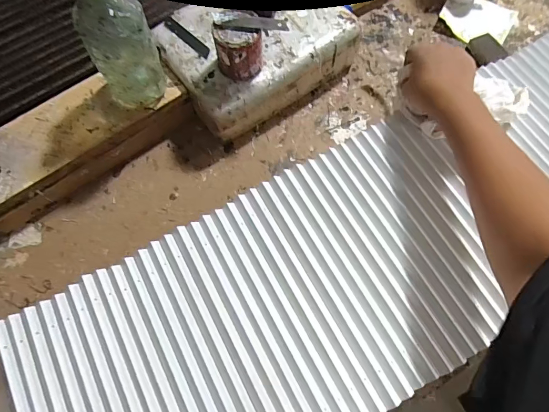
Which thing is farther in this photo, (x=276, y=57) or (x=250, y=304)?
(x=276, y=57)

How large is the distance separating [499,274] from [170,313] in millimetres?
336

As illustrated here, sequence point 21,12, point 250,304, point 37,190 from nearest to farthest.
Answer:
point 250,304 → point 37,190 → point 21,12

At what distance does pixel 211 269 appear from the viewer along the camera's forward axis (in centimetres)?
46.3

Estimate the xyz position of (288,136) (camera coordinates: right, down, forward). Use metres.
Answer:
(0.023, -0.111, 0.630)

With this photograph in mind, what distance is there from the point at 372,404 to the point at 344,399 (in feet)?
0.093

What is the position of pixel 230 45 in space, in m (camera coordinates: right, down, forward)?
(-0.055, -0.198, 0.486)

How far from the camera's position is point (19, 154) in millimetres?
515

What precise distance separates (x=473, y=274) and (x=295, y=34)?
404 mm

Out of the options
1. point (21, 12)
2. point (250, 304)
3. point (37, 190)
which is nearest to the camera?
point (250, 304)

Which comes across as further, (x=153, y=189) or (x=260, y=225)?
(x=153, y=189)

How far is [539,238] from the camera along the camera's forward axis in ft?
1.035

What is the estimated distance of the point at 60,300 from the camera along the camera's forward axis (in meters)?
0.439

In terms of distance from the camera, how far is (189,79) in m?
0.549

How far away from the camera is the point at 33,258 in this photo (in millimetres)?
540

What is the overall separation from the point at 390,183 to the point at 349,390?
0.247 m

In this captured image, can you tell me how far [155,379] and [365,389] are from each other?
8.79 inches

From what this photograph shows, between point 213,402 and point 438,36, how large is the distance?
677 millimetres

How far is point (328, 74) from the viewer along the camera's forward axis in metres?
0.632

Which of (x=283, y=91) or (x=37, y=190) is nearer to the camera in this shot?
(x=37, y=190)

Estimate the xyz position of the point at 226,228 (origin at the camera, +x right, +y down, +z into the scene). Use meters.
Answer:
(-0.058, 0.028, 0.482)

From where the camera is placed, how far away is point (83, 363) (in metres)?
0.416

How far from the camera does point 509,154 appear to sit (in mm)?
372
